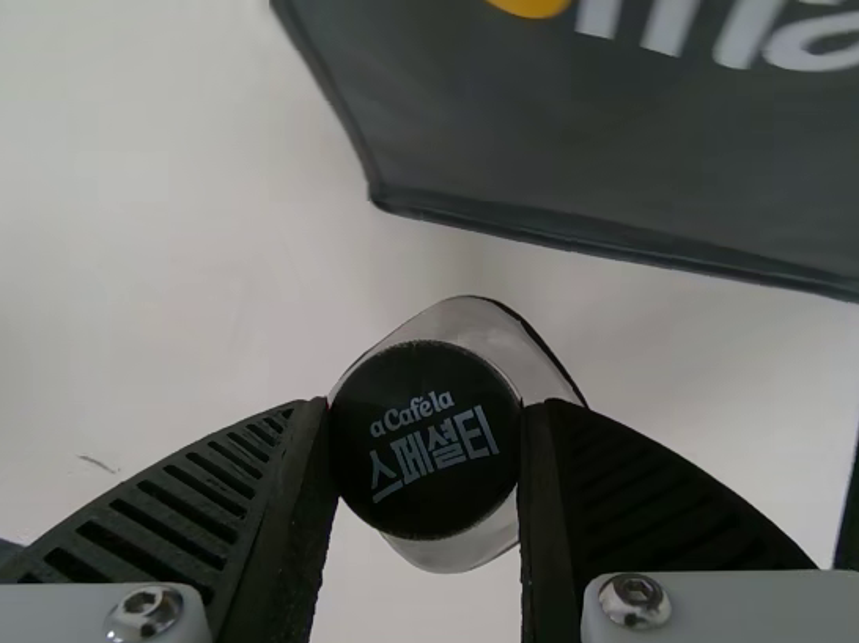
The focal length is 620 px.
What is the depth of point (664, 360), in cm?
33.2
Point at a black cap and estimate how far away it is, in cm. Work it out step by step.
Pixel: (423, 415)
Edges: (424, 341), (424, 538)
Span in pixels = 538 - 341 = 197 px
True span ~ 3.6 cm
Depth = focal length * true span / span in pixels = 620 * 3.6 / 197 = 11.3 cm
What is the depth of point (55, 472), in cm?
35.2
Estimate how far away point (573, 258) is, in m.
0.344
